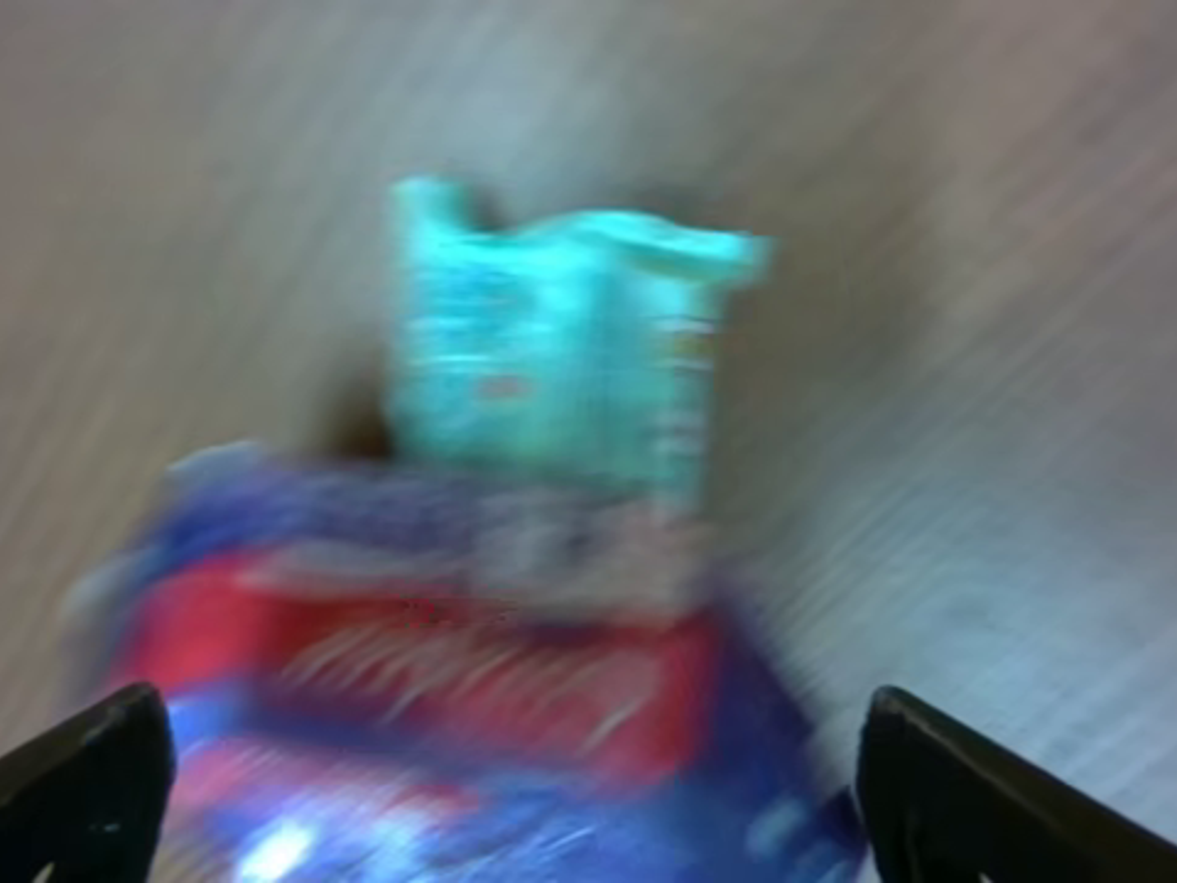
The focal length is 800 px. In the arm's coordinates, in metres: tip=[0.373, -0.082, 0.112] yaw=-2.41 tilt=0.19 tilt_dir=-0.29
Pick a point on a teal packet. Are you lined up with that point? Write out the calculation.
Teal packet: pixel (562, 315)
Where the gripper would land: (555, 474)
Gap right in the picture ≈ 0.002 m
Gap up in the picture ≈ 0.038 m
Picture right, in the arm's axes = (cos(yaw), sin(yaw)) = (cos(-2.41), sin(-2.41)) = (-0.744, -0.668)
Picture up, in the arm's axes = (-sin(yaw), cos(yaw)) = (0.668, -0.744)
Move = gap right × picture right + gap up × picture up = 0.002 × (-0.744, -0.668) + 0.038 × (0.668, -0.744) = (0.024, -0.030) m
Goal = tip + move = (0.373, -0.082) + (0.024, -0.030) = (0.397, -0.112) m
Distance to move = √(0.024² + (-0.030)²) = 0.038 m
Lined up (within 0.02 m)? 0.038 ≥ 0.02, so no
